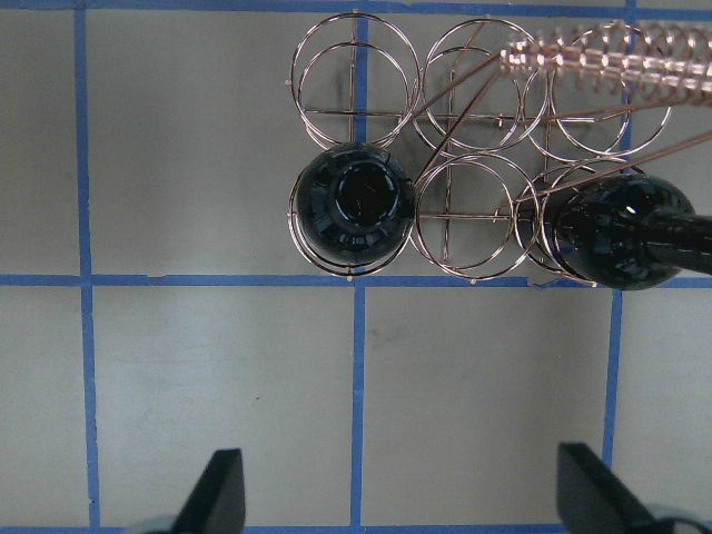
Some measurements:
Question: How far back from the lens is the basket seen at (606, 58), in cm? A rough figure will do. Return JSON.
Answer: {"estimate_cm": 14}

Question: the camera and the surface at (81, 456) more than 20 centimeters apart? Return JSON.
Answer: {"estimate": true}

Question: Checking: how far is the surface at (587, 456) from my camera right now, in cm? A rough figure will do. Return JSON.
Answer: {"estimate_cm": 13}

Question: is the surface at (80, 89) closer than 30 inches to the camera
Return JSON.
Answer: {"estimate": true}

